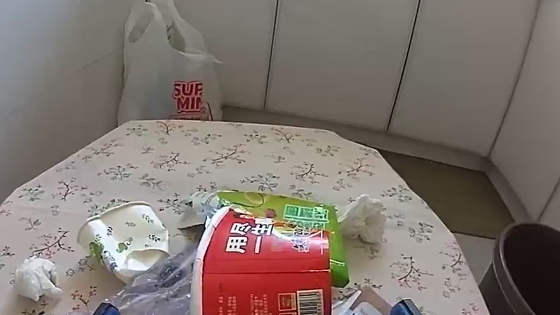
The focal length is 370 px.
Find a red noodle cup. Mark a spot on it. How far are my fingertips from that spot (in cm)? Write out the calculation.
Where the fingertips would meet: pixel (255, 305), depth ~ 13.1 cm
Red noodle cup: pixel (261, 298), depth ~ 21.9 cm
Ahead = object depth - fingertip depth = 21.9 - 13.1 = 8.8 cm
Right of the fingertips ~ 0.3 cm
Down from the fingertips ~ 1.9 cm
Distance = sqrt(ahead**2 + right**2 + down**2) = sqrt(8.8**2 + 0.3**2 + 1.9**2) = 9.0 cm
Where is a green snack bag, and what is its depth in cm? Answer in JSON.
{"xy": [297, 212], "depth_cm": 38.7}
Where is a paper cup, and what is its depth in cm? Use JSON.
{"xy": [129, 236], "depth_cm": 34.9}
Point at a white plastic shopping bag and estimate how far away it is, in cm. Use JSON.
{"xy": [168, 64], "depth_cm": 86.6}
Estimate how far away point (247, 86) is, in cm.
109.1
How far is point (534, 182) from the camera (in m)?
0.824
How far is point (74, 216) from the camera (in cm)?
40.4
